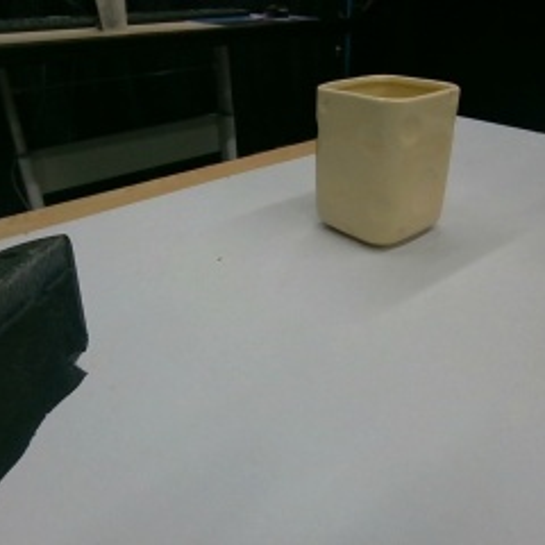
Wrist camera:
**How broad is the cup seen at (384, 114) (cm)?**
9.7

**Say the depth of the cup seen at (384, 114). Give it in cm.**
31.8

